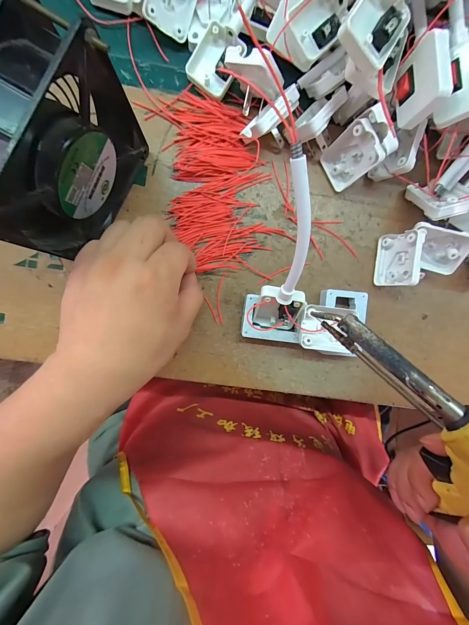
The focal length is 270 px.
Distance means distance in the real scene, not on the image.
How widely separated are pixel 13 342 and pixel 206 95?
0.284 meters

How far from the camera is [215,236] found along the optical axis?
25.3cm

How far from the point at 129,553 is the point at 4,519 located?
0.090 m

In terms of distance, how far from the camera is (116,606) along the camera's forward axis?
16.0 cm

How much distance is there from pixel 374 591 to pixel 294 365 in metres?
0.179

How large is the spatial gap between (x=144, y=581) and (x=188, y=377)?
0.141 meters

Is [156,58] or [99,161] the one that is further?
[156,58]

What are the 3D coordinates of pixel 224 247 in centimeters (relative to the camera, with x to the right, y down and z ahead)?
(-0.9, -6.0, 24.8)

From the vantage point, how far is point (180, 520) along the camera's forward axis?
0.219 m

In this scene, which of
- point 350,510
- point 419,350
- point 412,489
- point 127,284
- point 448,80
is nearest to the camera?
point 127,284

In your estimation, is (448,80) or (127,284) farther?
(448,80)

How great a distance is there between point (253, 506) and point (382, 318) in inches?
8.26

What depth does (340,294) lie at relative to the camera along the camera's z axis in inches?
9.84

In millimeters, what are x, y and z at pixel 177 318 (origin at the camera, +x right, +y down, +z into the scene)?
(-40, 4, 189)

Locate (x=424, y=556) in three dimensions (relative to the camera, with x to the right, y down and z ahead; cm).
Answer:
(16.7, 21.4, 23.6)

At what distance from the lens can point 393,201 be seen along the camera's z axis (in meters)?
0.263

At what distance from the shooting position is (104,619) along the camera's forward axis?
0.154 m

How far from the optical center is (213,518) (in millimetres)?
221

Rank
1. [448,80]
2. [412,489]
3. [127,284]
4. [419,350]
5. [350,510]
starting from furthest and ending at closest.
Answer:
[419,350] > [350,510] > [412,489] > [448,80] > [127,284]

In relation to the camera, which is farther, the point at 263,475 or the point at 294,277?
the point at 263,475

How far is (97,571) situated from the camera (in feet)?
0.600

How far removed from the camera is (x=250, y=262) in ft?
0.848

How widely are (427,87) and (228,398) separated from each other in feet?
1.103
